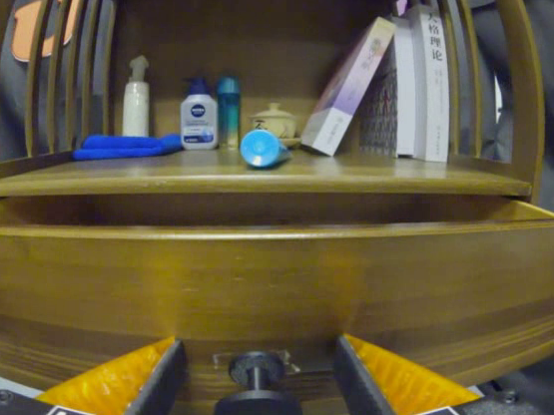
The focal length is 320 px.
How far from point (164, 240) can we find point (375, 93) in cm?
46.4

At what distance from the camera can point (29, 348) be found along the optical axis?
0.425 ft

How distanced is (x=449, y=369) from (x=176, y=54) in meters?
0.619

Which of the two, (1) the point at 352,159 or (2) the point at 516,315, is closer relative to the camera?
(2) the point at 516,315

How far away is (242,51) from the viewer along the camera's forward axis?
505 mm

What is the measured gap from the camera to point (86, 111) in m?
0.412

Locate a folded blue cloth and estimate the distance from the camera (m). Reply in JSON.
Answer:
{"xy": [126, 147], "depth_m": 0.394}

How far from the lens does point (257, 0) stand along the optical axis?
1.565ft

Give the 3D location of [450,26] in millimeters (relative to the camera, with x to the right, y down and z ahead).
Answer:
(243, -288, 322)

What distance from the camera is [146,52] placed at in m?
0.483

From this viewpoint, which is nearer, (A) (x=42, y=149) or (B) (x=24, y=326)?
(B) (x=24, y=326)

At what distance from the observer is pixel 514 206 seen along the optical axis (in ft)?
0.774

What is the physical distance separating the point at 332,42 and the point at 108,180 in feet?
1.638

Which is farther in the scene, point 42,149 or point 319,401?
point 42,149

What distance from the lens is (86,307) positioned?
125mm

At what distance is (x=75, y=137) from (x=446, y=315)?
492 millimetres

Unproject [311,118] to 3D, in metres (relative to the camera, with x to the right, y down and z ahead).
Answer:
(0.057, -0.166, 0.501)

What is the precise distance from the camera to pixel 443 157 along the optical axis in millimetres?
388

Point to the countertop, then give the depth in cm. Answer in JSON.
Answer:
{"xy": [175, 174], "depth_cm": 23.4}
